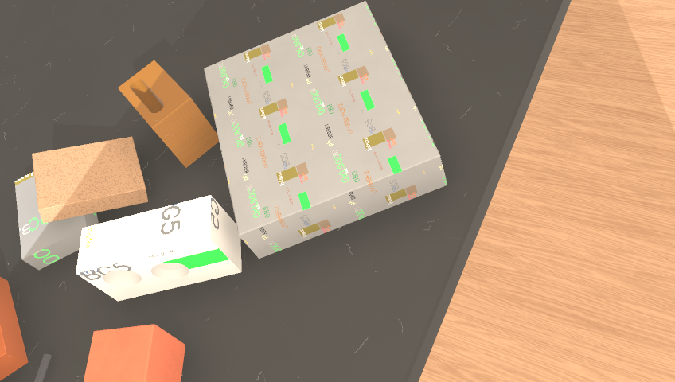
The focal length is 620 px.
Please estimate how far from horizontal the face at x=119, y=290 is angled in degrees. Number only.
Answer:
89
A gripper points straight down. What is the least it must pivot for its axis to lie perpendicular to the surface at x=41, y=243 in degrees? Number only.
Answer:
0
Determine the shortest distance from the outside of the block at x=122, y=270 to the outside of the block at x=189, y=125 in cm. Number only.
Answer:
7.2
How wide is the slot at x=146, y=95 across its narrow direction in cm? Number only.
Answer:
1.2
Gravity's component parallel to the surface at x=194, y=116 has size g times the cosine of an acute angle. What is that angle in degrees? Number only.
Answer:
0
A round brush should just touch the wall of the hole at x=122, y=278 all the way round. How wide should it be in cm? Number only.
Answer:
2.6
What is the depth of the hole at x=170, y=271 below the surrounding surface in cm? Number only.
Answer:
0.8
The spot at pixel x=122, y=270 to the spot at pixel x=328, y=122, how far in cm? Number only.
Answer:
18.6
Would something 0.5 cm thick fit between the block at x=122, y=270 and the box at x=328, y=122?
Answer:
Yes.
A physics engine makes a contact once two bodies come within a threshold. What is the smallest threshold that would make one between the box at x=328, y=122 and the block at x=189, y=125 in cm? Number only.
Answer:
0.9
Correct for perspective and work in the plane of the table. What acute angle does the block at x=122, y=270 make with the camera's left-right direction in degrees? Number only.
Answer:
7
